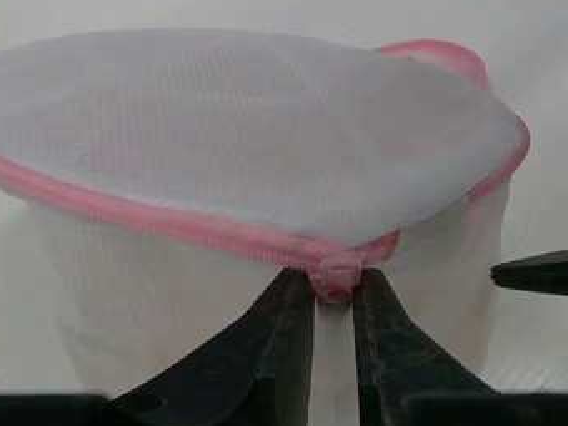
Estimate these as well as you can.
Looking at this photo, what's the depth of the spot at (x=562, y=307) (cm)? No need to be exact.
Answer: 31 cm
Tell me the distance from the camera to the spot at (x=567, y=20). Answer in cm. No need to be exact.
Answer: 35 cm
how far away is the spot at (x=510, y=87) from the camera in this shot
Answer in cm. No need to be exact.
Answer: 33 cm
Could you estimate how far the spot at (x=312, y=147) is from the camera (cm)? No need to be exact.
Answer: 15 cm
